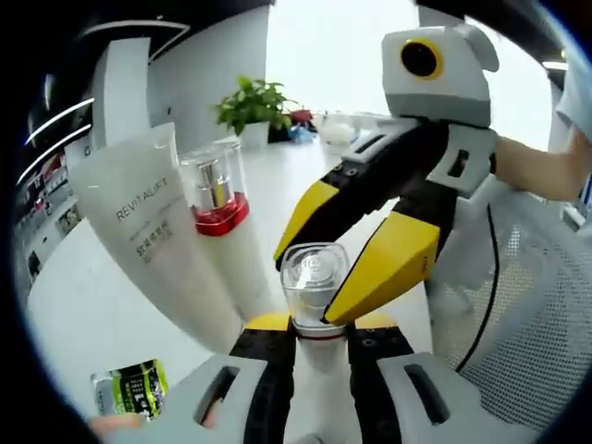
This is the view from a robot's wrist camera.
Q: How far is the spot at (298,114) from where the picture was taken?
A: approximately 117.4cm
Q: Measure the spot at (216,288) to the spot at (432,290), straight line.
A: approximately 23.3cm
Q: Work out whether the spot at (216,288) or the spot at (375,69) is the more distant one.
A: the spot at (375,69)
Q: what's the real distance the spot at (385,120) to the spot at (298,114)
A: approximately 126.7cm
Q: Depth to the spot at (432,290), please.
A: approximately 20.4cm
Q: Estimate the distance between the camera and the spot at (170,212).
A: approximately 7.4cm
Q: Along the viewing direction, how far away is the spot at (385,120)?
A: approximately 12.3cm
